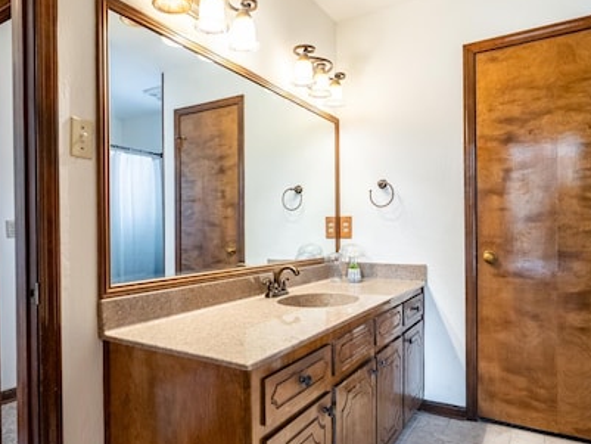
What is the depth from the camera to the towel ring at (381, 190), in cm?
268.8
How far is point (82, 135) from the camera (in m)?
1.290
